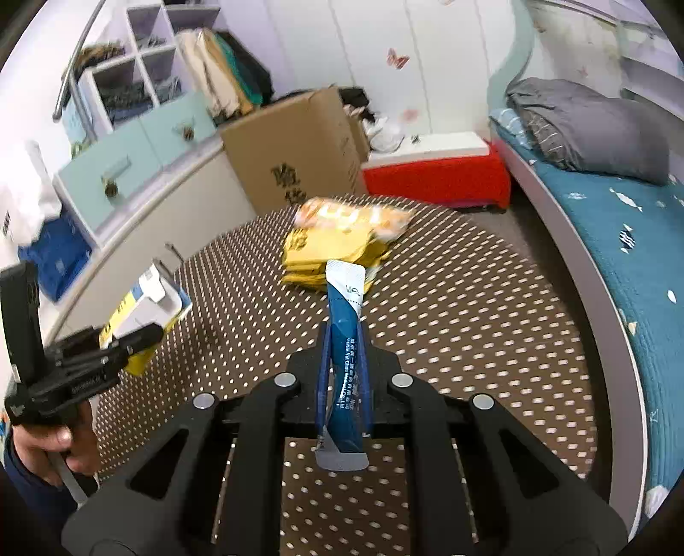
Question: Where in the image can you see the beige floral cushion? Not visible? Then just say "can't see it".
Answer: can't see it

Question: Can the camera see the blue sachet right now? Write 1 for yes and 0 for no.
Answer: 1

Question: distance from camera to the point at (290, 252)?
Answer: 25.4 cm

Question: Depth to the point at (564, 202), please.
Answer: 63.2 cm

Question: Find an orange wrapper. Give the pixel, then the depth in cm. Not visible? Then just say "can't see it".
Answer: (351, 215), 27.3 cm

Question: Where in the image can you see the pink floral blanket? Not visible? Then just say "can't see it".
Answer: can't see it

